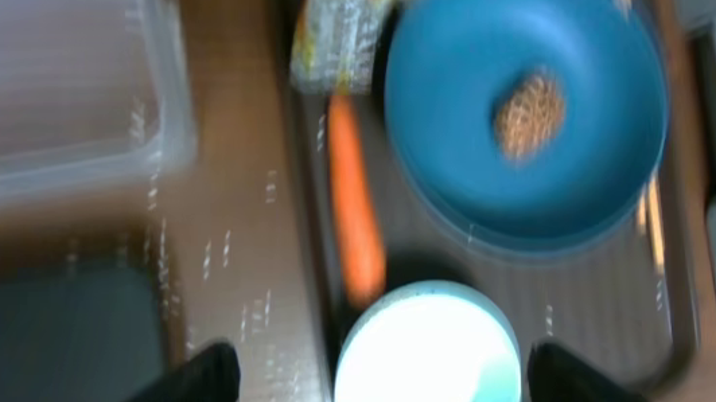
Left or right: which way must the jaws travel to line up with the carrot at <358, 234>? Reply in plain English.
To grasp the carrot at <358, 234>, the jaws have to slide left.
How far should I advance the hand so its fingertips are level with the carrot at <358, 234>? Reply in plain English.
Projected onto the approach axis, the distance from the fingertips to the carrot at <358, 234> comes to 17.6 cm.
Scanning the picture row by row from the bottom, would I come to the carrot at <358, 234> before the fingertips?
No.
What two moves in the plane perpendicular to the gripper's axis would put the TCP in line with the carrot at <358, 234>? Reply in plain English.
In the end effector's frame, pointing the fingers straight at the carrot at <358, 234> calls for a shift of 1.8 cm left and 6.7 cm down.
